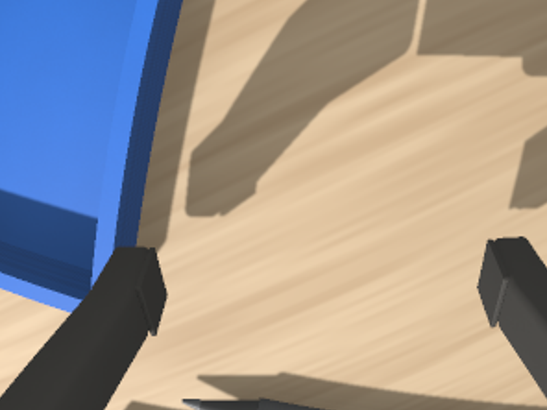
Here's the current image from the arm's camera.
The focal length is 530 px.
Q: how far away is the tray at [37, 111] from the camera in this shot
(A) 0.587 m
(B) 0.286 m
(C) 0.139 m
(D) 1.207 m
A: C
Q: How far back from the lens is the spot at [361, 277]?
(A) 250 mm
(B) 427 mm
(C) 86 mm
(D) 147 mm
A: D
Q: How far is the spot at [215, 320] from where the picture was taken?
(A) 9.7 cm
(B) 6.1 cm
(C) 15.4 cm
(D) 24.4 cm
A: C
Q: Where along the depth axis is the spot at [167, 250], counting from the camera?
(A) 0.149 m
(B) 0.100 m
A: A
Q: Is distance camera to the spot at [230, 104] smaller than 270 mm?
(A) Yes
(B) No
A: A
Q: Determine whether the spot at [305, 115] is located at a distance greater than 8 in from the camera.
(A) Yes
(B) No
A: B
